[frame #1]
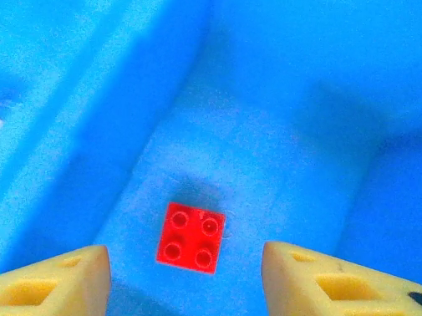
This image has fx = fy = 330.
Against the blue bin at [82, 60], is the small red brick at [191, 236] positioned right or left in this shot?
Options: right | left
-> right
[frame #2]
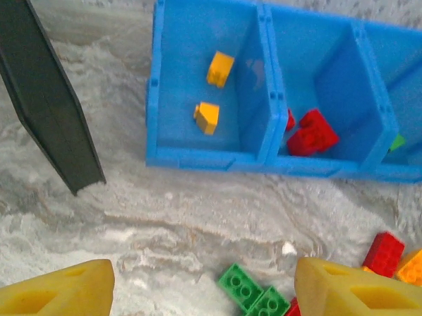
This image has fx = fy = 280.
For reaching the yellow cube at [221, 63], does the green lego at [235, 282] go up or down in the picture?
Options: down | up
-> up
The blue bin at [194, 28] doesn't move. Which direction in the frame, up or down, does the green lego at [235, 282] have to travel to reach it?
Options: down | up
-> up
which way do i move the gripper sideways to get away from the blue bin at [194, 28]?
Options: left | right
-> right
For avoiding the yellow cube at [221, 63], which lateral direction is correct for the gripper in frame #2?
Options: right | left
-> left
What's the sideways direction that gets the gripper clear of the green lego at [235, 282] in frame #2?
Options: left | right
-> left
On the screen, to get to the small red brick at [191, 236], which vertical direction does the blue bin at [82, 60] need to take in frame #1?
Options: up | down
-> down
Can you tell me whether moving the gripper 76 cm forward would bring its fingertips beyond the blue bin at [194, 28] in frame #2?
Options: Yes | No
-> Yes
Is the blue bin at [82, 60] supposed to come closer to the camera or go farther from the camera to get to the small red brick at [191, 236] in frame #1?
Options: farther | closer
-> farther
